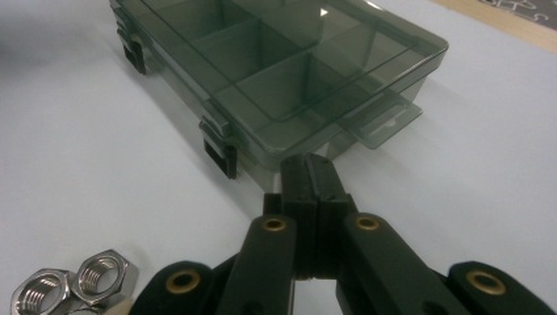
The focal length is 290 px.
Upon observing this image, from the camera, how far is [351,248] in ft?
0.21

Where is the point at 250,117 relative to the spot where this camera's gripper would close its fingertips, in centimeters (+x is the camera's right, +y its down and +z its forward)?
(-2.2, -2.5, 1.8)

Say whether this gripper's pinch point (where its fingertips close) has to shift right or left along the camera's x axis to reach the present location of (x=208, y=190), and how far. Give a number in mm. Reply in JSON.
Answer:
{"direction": "left", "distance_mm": 47}

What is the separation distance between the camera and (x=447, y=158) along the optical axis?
17.4 centimetres

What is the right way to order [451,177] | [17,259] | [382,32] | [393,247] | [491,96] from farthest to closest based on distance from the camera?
[491,96] > [382,32] > [451,177] > [17,259] > [393,247]

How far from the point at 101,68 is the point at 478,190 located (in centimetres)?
26.7

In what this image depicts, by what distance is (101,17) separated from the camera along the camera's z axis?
256mm

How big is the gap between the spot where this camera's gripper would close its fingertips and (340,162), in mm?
63

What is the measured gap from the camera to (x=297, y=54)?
0.16m

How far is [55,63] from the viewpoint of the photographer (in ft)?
0.71

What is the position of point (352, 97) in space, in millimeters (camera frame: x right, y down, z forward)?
(38, -31, 147)

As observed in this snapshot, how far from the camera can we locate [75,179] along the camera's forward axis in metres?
0.16

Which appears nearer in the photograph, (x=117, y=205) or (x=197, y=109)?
(x=117, y=205)

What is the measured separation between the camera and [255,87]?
0.15 meters

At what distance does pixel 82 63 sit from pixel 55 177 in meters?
0.11

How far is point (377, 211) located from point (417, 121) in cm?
7.8

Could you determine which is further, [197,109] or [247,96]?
[197,109]

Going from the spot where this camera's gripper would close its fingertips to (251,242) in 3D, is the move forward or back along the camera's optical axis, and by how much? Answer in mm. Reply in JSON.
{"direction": "back", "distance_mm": 50}

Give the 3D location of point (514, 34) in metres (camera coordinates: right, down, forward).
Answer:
(0.248, -0.129, 0.298)

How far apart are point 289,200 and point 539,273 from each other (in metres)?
0.14

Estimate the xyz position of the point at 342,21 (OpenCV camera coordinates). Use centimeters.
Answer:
(4.6, -9.9, 20.6)

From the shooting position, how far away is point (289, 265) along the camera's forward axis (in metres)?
0.06

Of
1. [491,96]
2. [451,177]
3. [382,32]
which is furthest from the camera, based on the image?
[491,96]

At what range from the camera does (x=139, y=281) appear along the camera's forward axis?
128 millimetres

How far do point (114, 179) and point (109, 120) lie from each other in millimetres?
48

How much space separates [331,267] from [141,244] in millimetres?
102

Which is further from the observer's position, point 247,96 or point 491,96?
point 491,96
